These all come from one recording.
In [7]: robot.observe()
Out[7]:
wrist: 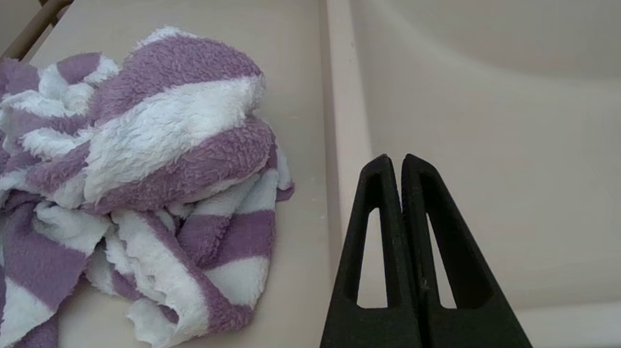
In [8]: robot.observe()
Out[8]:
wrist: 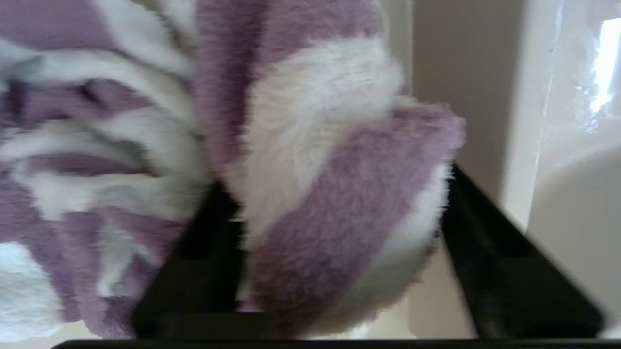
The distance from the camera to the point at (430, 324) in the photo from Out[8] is 17.1 centimeters.
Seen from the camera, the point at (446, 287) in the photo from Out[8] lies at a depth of 15.2 centimeters.
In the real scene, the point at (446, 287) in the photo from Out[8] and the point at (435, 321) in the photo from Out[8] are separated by 2.7 centimeters, point to point.
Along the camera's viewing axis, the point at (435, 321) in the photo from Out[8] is 16.5 centimeters out.
